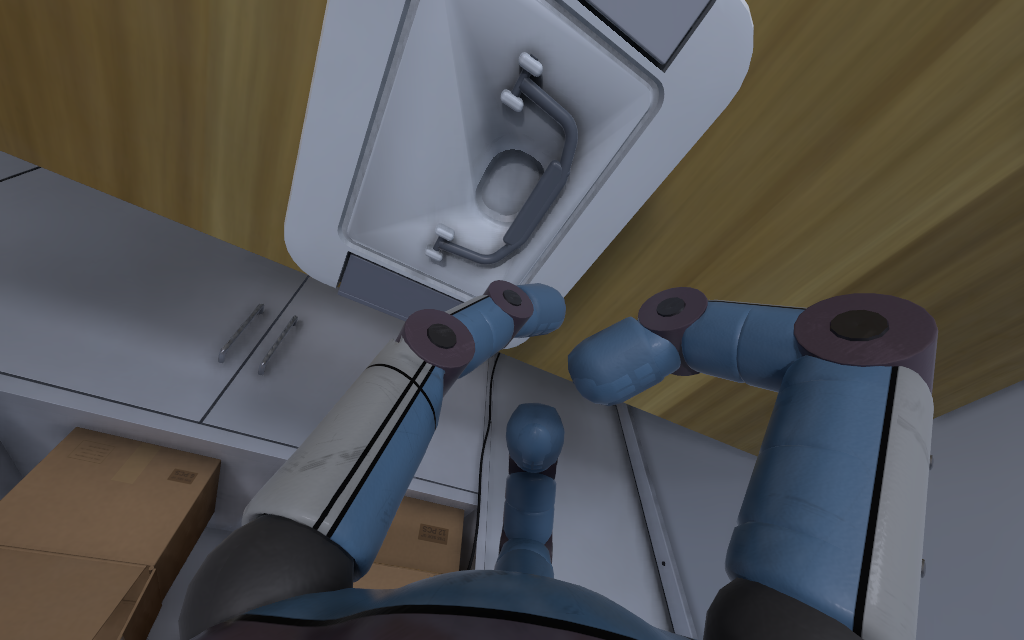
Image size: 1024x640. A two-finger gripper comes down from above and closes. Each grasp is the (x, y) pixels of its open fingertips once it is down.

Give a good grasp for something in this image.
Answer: [[507, 189], [560, 219]]

